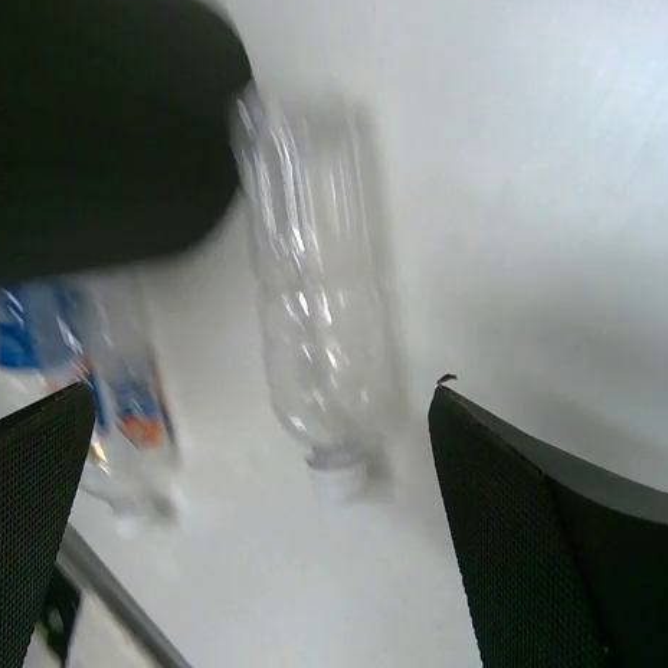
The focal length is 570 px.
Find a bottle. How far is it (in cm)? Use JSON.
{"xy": [301, 156], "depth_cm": 32.2}
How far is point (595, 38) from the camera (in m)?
0.231
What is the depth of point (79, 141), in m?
0.239
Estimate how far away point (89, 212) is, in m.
0.266
